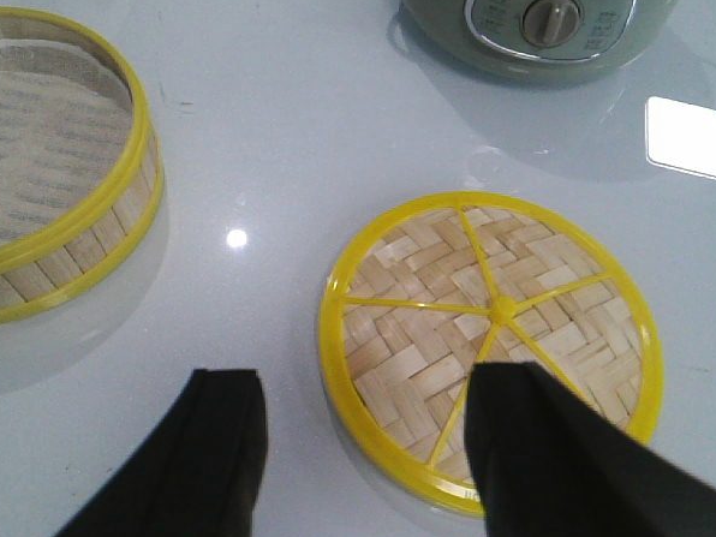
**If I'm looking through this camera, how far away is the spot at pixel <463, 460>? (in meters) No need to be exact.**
0.33 meters

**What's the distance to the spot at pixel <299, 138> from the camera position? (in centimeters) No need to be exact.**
47 centimeters

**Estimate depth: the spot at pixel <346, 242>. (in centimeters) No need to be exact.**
43 centimeters

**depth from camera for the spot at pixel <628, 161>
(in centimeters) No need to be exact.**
49 centimeters

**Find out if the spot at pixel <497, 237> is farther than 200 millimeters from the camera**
yes

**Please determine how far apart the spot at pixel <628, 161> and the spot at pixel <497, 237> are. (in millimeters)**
168 millimeters

